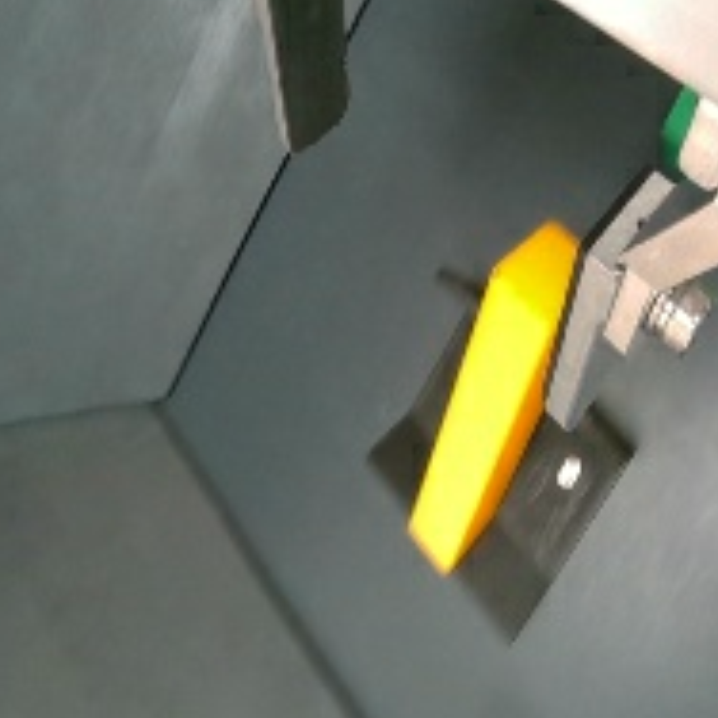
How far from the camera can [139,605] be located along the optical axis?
17.16 inches

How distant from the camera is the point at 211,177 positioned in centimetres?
45.0

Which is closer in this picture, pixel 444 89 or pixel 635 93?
pixel 635 93

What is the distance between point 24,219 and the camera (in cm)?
44.9

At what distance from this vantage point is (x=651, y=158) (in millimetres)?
335

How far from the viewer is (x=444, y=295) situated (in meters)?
0.393

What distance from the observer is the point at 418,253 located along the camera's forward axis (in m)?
0.404

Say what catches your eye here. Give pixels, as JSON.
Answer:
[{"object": "fixture", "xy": [502, 513]}]

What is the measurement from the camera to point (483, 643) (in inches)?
14.70

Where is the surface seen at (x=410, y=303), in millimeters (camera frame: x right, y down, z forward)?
(36, -28, 405)

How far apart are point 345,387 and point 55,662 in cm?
23.9

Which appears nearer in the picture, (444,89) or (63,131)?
(444,89)

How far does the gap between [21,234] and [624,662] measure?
18.22 inches

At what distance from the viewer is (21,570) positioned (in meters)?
0.442

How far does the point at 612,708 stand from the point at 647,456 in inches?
4.40

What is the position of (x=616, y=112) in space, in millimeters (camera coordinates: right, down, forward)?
(155, -111, 345)

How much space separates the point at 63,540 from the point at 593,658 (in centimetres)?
37.5

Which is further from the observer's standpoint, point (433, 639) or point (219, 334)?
point (219, 334)
